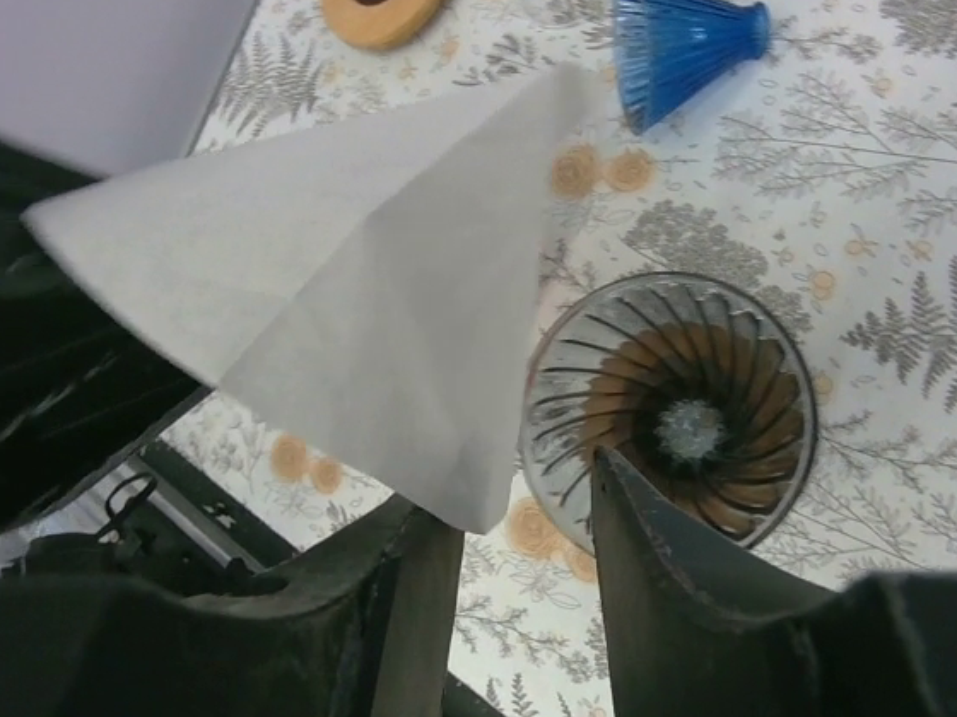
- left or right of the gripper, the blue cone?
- Right
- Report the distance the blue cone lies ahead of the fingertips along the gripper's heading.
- 30.3 centimetres
